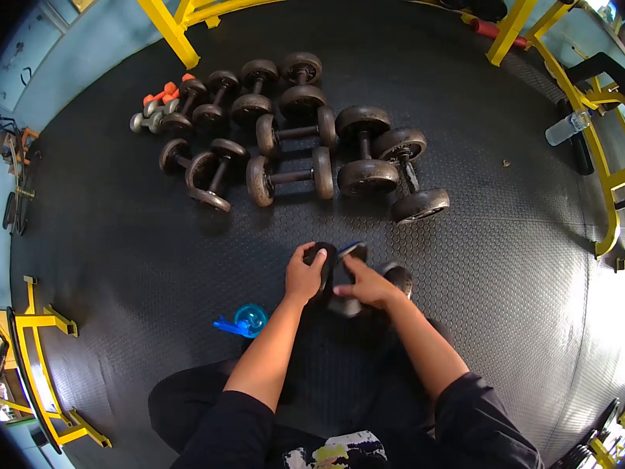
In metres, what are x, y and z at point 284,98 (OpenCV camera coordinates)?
(-0.088, -0.407, 0.640)

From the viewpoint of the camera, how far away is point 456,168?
670 mm

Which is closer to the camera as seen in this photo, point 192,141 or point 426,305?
point 426,305

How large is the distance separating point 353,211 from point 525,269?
658 mm

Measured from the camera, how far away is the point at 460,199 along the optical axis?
2.150ft

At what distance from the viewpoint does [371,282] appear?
43.2 centimetres

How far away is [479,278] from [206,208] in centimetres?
91.8

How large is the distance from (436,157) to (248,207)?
0.624m

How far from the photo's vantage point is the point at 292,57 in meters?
0.654

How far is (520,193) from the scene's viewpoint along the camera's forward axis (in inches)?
24.71

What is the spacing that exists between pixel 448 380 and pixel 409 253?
40.6cm

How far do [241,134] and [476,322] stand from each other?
1.013 metres

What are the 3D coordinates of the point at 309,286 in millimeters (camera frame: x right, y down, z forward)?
(-7, 105, 482)

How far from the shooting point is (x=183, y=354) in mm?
671

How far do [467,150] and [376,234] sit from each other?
1.511 ft

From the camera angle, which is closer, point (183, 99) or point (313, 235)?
point (313, 235)

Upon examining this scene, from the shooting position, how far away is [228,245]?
28.17 inches

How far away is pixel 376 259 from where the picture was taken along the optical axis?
0.658m

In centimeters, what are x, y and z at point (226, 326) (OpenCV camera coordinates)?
(-20.5, 21.6, 51.4)

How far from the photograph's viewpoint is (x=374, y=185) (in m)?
0.594
